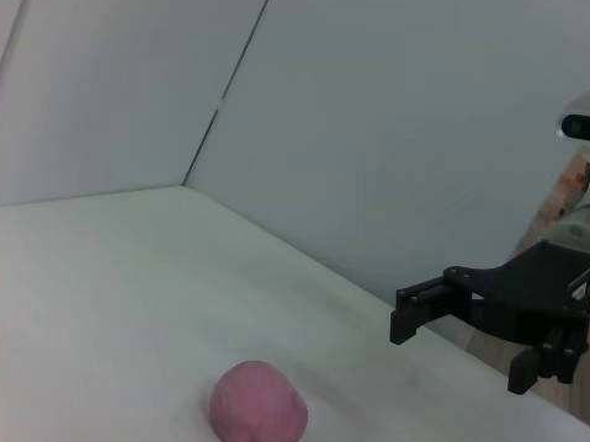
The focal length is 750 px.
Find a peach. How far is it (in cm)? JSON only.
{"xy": [260, 408], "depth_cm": 45.5}
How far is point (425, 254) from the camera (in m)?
0.849
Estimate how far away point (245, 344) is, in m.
0.607
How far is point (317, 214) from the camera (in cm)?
89.3
